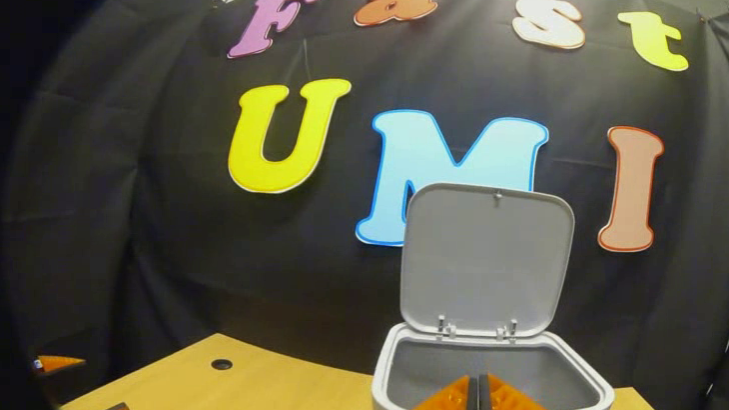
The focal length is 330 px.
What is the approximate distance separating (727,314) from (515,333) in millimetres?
647

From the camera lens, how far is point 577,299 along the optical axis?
19.38 inches

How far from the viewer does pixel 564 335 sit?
1.640 feet

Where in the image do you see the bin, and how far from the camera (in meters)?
(488, 265), 0.313 meters

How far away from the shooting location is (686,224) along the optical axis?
415mm

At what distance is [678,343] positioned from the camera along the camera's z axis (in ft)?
1.25

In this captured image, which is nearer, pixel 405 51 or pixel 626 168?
pixel 626 168

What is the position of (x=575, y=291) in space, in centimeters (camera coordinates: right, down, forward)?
(40.2, 18.9, 49.2)

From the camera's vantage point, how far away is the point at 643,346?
437mm

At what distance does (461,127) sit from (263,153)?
0.43 meters

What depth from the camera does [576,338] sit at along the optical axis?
0.49 meters

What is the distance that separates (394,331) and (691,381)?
2.596ft

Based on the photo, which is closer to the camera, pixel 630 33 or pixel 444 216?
pixel 444 216

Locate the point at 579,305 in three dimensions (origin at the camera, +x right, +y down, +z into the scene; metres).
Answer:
(0.418, 0.226, 0.492)

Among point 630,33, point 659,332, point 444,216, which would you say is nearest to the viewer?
point 444,216

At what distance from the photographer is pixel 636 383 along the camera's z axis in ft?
1.40

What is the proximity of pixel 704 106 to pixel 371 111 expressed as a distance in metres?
0.81

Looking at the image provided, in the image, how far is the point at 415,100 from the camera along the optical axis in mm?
608
